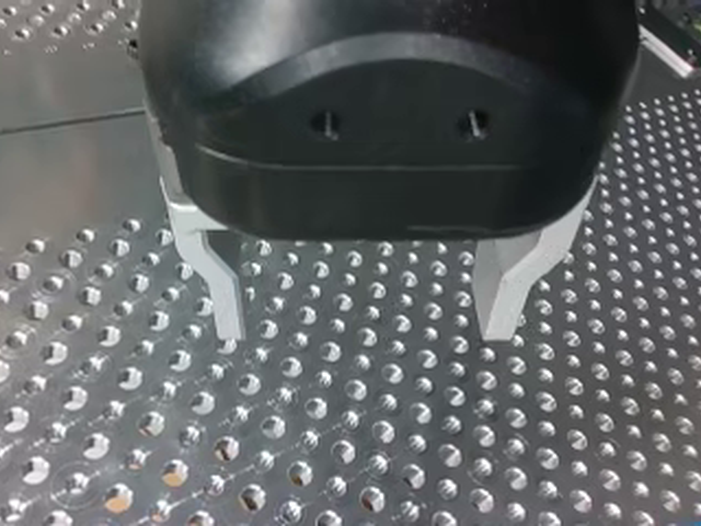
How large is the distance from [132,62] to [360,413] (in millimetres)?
228

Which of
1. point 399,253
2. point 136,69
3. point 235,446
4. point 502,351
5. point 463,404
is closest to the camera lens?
point 235,446

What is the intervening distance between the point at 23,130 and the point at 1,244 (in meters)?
0.069

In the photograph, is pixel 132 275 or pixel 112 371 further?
pixel 132 275

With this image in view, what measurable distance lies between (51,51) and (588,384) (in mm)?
314

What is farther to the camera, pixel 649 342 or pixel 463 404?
pixel 649 342

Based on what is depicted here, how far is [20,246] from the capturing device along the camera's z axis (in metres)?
0.264

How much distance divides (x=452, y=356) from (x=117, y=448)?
0.148 meters

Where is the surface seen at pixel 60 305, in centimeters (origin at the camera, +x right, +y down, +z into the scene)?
(-11.2, 1.6, 25.2)

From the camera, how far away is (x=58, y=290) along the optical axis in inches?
10.09

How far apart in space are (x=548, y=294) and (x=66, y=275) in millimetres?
231

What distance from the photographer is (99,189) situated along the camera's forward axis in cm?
29.5

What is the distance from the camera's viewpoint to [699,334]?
36.4 cm

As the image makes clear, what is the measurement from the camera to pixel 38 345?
9.41 inches

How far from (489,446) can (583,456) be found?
4.4cm

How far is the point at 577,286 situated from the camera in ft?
1.170

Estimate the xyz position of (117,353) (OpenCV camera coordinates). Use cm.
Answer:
(-8.8, 3.4, 24.7)

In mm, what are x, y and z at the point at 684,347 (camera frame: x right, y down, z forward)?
(172, 44, 353)

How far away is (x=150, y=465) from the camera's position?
22.4 centimetres

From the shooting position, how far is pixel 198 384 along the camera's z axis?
0.250 meters

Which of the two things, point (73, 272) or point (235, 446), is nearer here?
point (235, 446)

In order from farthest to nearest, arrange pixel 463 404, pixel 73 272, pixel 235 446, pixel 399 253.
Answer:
pixel 399 253 > pixel 463 404 > pixel 73 272 > pixel 235 446

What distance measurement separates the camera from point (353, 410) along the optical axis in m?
0.265
